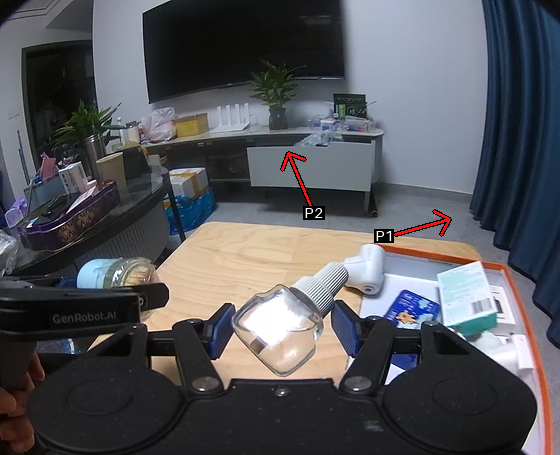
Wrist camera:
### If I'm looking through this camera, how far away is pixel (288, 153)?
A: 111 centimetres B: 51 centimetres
A

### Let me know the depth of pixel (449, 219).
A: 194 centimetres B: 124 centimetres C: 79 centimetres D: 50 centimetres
B

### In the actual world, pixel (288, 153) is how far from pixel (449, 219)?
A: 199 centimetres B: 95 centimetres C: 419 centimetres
B

